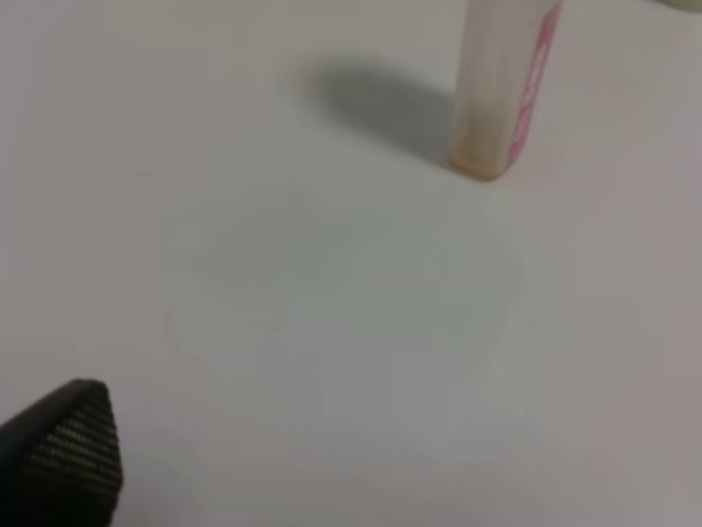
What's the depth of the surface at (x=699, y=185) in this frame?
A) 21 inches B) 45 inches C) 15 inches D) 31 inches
C)
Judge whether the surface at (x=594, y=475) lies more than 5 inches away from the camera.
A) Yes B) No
A)
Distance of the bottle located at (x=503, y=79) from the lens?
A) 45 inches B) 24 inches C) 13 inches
C)
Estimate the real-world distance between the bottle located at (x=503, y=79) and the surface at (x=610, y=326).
5 inches
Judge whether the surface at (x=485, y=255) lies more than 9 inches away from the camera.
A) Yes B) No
A)
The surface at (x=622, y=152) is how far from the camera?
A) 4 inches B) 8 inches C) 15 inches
C)
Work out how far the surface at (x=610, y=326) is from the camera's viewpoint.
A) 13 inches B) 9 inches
A)
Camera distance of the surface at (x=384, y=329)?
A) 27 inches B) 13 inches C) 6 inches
B)
